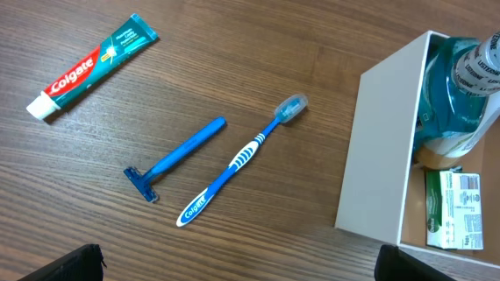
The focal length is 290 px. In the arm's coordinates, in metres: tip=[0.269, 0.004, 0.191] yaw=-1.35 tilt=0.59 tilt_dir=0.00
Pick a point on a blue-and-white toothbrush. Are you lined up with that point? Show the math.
Blue-and-white toothbrush: at (294, 104)
Where the gripper would land: (209, 213)
Offset right in the picture ≈ 0.085 m
Offset up in the picture ≈ 0.115 m
Picture right, in the arm's axes = (cos(yaw), sin(yaw)) = (cos(-1.35), sin(-1.35)) = (0.219, -0.976)
Picture up, in the arm's axes = (-sin(yaw), cos(yaw)) = (0.976, 0.219)
Move = offset right × picture right + offset up × picture up = 0.085 × (0.219, -0.976) + 0.115 × (0.976, 0.219) = (0.131, -0.058) m
New position = tip + move = (0.269, 0.004) + (0.131, -0.058) = (0.400, -0.054) m
Length of the move = √(0.131² + (-0.058)²) = 0.143 m
Lined up (within 0.02 m)? 0.143 ≥ 0.02, so no
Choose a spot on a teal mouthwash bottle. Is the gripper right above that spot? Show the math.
Teal mouthwash bottle: at (473, 66)
Where the gripper would land: (209, 213)
Offset right in the picture ≈ 0.164 m
Offset up in the picture ≈ 0.107 m
Picture right, in the arm's axes = (cos(yaw), sin(yaw)) = (cos(-1.35), sin(-1.35)) = (0.219, -0.976)
Picture up, in the arm's axes = (-sin(yaw), cos(yaw)) = (0.976, 0.219)
Move = offset right × picture right + offset up × picture up = 0.164 × (0.219, -0.976) + 0.107 × (0.976, 0.219) = (0.140, -0.137) m
New position = tip + move = (0.269, 0.004) + (0.140, -0.137) = (0.409, -0.133) m
Length of the move = √(0.140² + (-0.137)²) = 0.196 m
Lined up (within 0.02 m)? 0.196 ≥ 0.02, so no
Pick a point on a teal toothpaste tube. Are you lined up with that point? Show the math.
Teal toothpaste tube: at (133, 35)
Where the gripper would land: (209, 213)
Offset right in the picture ≈ -0.083 m
Offset up in the picture ≈ 0.182 m
Picture right, in the arm's axes = (cos(yaw), sin(yaw)) = (cos(-1.35), sin(-1.35)) = (0.219, -0.976)
Picture up, in the arm's axes = (-sin(yaw), cos(yaw)) = (0.976, 0.219)
Move = offset right × picture right + offset up × picture up = -0.083 × (0.219, -0.976) + 0.182 × (0.976, 0.219) = (0.159, 0.121) m
New position = tip + move = (0.269, 0.004) + (0.159, 0.121) = (0.428, 0.125) m
Length of the move = √(0.159² + 0.121²) = 0.200 m
Lined up (within 0.02 m)? 0.200 ≥ 0.02, so no
